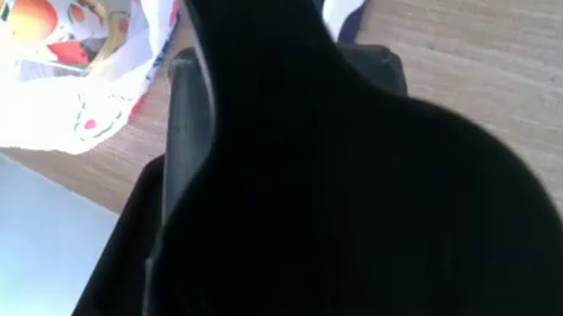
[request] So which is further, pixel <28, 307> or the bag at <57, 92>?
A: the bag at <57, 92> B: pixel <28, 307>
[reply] B
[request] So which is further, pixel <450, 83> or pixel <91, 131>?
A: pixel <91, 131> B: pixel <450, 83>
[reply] A
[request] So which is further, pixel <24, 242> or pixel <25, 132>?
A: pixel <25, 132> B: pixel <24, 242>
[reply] B
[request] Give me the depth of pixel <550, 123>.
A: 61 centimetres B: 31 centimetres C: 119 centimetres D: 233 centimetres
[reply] B
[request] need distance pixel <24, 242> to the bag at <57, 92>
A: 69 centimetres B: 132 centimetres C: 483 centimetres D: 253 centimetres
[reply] B
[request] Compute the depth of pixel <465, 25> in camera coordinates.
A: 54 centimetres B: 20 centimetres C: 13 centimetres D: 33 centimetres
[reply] D
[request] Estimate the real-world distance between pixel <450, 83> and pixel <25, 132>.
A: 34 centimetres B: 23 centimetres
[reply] A
